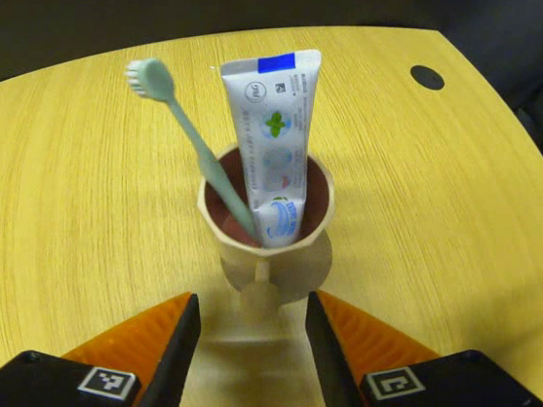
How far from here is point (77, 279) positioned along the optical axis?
0.20 meters

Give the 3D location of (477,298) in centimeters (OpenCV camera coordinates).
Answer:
(17.2, 9.5, 20.9)

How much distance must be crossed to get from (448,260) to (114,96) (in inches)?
14.36

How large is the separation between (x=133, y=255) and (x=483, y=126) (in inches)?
15.13

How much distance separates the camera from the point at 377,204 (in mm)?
241

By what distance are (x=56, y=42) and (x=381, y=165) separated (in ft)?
1.31

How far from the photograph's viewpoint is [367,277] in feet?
0.71

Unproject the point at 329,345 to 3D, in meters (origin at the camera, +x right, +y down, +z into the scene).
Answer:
(0.022, 0.060, 0.104)

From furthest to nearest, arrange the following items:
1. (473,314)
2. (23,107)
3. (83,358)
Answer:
(23,107), (473,314), (83,358)

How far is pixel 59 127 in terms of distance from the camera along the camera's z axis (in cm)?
26.4

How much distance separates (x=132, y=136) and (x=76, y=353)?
0.23m

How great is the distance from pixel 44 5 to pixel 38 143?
7.19 inches

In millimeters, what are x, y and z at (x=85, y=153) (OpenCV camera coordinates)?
(-175, -50, 253)

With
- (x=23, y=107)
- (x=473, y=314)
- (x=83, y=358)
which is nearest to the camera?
(x=83, y=358)

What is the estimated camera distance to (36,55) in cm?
26.6

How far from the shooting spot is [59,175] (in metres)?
0.24

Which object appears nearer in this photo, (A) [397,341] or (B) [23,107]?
(A) [397,341]

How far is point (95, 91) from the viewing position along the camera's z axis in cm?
28.5

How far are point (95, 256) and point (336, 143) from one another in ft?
0.75

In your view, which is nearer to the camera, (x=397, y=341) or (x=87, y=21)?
(x=397, y=341)

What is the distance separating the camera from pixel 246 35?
0.33 metres

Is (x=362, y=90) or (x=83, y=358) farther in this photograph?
(x=362, y=90)

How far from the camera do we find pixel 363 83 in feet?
0.99
